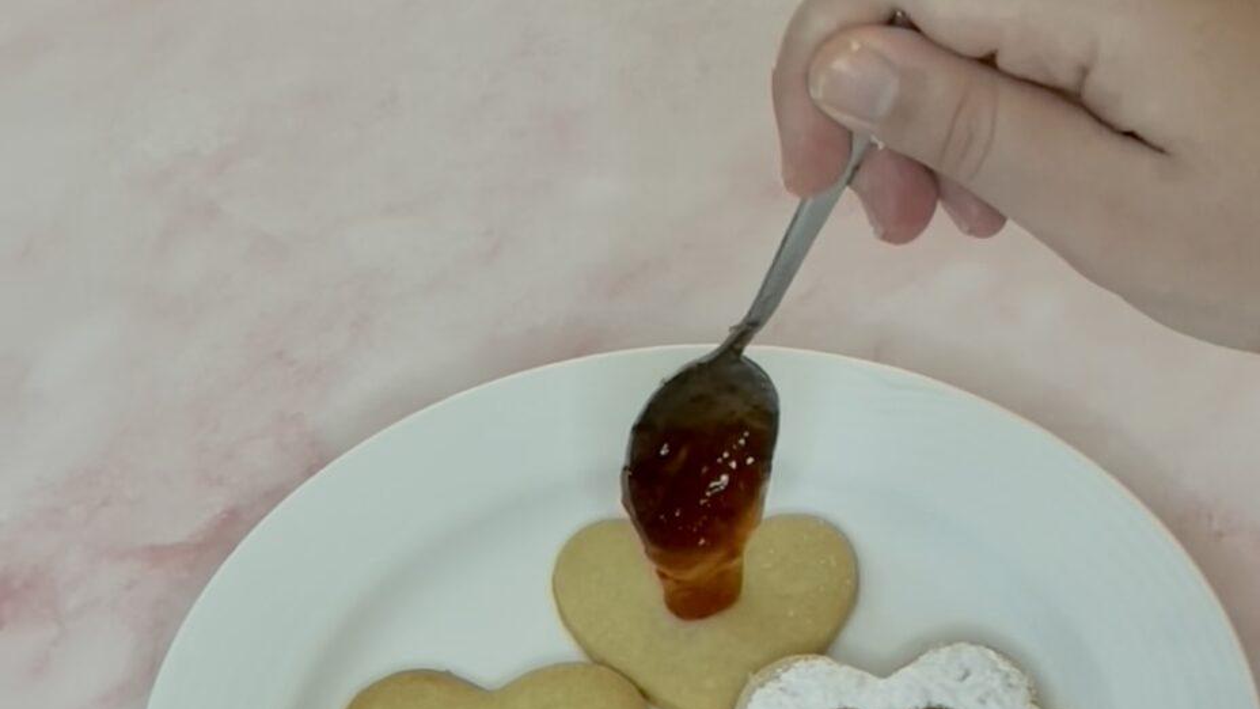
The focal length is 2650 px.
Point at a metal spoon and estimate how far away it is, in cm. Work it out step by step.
Pixel: (714, 440)
Edges: (670, 607), (857, 136)
Apparent size = √((857 - 670)² + (607 - 136)²) = 507 px
Physical size ≈ 9.9 cm
Distance = focal length × physical size / apparent size = 2650 × 9.9 / 507 = 51.7 cm
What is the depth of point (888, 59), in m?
0.45
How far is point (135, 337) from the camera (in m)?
0.60
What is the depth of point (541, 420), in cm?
55.4
